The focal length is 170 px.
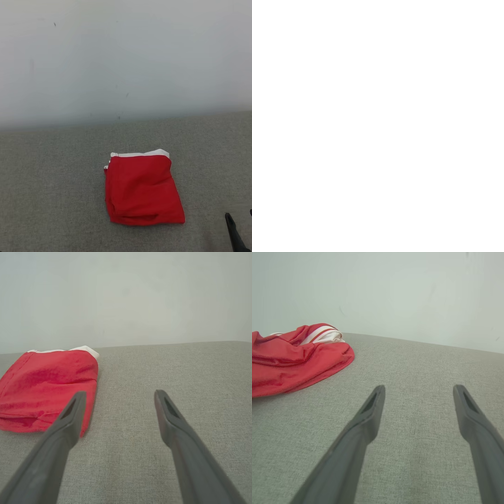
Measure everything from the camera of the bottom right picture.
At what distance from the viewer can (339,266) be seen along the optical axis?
24.20 inches

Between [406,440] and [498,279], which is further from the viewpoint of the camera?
[498,279]

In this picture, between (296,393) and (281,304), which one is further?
(281,304)

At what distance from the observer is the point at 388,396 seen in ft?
0.875

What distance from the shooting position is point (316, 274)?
648mm

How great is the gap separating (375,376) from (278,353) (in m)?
0.150

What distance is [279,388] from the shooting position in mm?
273

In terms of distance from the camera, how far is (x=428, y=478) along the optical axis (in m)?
0.170

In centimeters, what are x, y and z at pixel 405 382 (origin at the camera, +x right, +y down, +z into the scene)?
(4.7, 0.8, 29.4)

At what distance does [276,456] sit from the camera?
208 millimetres

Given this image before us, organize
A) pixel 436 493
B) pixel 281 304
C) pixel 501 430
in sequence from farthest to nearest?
pixel 281 304 → pixel 501 430 → pixel 436 493

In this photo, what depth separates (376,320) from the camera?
67.1 cm

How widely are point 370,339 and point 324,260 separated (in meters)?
0.352

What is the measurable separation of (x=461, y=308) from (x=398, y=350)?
0.341m

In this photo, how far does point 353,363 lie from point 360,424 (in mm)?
282

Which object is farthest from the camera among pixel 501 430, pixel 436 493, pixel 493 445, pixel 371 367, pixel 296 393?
pixel 371 367

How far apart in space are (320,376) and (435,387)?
19.4cm

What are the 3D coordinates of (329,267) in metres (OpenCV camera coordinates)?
(-0.158, -0.371, 0.624)

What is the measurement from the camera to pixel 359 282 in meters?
0.621

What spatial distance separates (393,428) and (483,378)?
0.211 m

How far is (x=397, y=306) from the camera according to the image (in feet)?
2.043

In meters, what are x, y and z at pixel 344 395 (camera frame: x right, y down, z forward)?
(-0.050, 0.027, 0.275)
